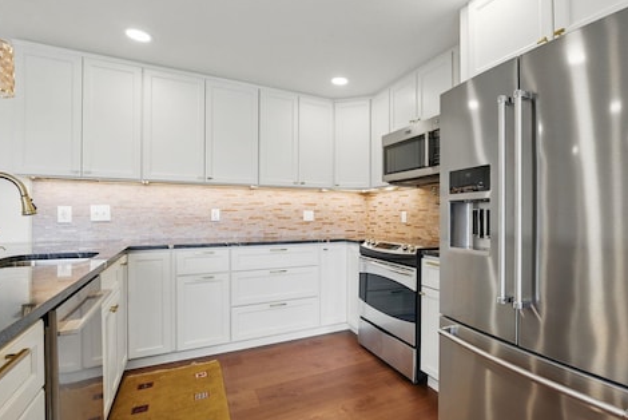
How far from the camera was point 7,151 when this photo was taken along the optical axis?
276 cm

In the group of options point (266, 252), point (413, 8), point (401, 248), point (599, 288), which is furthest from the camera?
point (266, 252)

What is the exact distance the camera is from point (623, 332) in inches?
37.2

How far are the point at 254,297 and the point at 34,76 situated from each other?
90.8 inches

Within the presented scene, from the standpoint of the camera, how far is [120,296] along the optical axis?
2.39m

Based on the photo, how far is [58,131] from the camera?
2695 mm

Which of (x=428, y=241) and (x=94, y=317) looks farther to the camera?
(x=428, y=241)

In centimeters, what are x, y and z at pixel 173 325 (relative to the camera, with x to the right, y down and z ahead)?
(-109, 91, 275)

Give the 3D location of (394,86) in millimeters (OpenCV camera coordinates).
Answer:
(763, -1136, 3038)

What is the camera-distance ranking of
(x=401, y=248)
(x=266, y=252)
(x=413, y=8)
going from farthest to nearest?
(x=266, y=252), (x=401, y=248), (x=413, y=8)

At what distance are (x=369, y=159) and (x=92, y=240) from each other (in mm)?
2523

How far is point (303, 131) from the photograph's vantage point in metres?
3.42

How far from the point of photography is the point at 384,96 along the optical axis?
3.20m

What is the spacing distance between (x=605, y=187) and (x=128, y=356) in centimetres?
305

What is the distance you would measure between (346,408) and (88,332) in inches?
56.3

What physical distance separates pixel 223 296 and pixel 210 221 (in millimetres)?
790

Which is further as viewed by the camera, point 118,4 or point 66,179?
point 66,179

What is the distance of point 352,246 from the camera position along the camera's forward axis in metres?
3.29

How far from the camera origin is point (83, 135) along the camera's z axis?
2743 mm

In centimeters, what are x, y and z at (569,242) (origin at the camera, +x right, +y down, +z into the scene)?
(89, 11, 108)

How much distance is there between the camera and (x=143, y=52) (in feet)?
8.93

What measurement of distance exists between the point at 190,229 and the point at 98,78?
139 centimetres

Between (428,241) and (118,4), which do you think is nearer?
(118,4)
